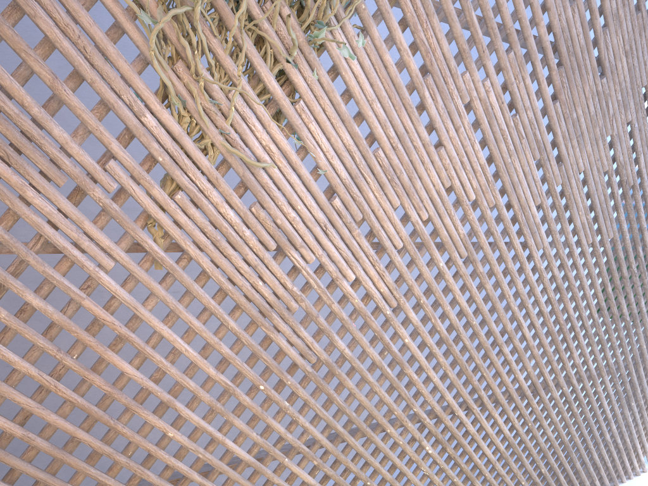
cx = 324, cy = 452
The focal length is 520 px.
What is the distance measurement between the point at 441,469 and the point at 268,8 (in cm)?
197

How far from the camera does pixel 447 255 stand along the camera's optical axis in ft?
12.2

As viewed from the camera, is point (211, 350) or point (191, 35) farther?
point (211, 350)

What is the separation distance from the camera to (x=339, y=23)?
1.54 m

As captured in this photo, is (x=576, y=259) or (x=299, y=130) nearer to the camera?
(x=299, y=130)

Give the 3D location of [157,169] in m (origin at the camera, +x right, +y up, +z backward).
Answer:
(-0.85, 1.44, -2.66)

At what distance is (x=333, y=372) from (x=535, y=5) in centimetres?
157

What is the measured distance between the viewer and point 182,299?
5.33 ft

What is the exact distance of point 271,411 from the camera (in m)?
3.48

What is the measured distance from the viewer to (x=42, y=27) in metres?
1.18

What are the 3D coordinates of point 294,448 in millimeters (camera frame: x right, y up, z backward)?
(-118, 14, -2081)

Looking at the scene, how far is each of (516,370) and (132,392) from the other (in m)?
2.12

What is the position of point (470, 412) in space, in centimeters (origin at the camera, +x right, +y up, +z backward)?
(75, 20, -267)

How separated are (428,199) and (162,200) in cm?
103

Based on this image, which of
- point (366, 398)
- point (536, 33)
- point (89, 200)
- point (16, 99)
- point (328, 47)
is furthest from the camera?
point (536, 33)

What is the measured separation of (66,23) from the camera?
119 cm

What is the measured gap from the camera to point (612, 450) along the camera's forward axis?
366 centimetres

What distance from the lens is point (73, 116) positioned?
7.92 feet

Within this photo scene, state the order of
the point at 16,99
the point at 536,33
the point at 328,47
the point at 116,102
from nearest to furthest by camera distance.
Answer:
the point at 16,99 < the point at 116,102 < the point at 328,47 < the point at 536,33

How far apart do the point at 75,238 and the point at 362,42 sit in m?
0.91

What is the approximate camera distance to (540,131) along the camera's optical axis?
7.24ft

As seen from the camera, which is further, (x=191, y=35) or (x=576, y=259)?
(x=576, y=259)

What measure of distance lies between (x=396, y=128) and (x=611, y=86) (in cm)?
131
